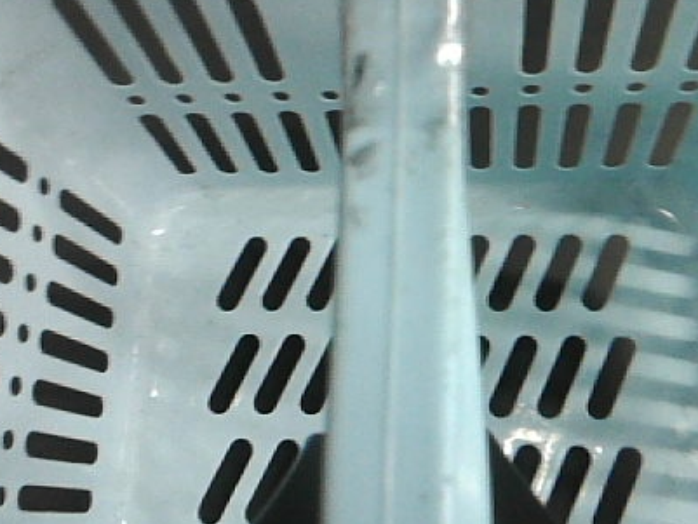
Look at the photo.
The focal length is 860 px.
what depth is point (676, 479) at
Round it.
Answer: Point (676, 479) sits about 30 cm away.
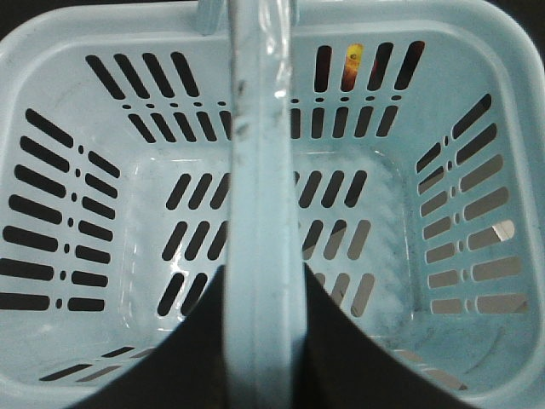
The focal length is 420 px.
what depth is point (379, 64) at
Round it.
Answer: Point (379, 64) sits about 25 cm away.
